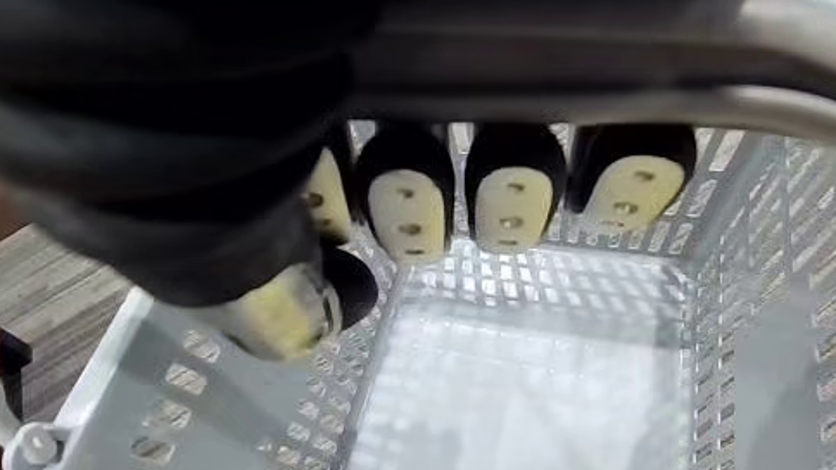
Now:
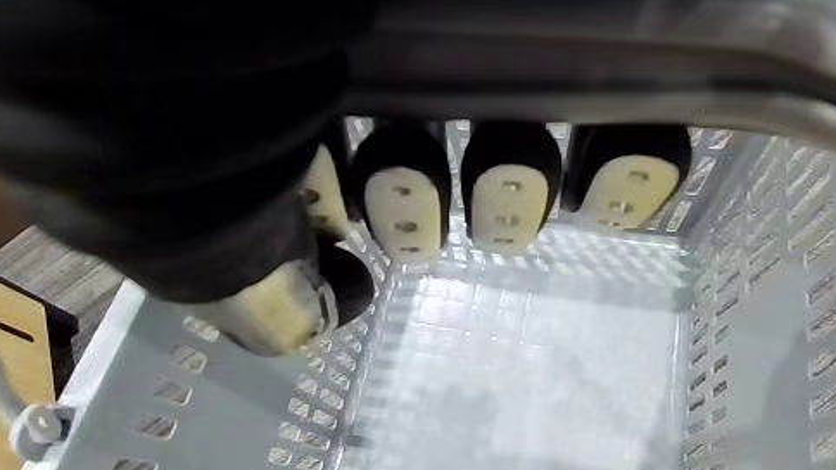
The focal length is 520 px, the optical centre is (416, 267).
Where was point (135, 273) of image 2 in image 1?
on the gripper
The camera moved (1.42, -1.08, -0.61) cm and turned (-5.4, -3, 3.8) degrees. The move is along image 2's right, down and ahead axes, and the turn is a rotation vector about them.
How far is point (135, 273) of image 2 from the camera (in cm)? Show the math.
Same point in image 1: it moves with the camera, so can't triangulate
Depth by eye: about 7.2 cm
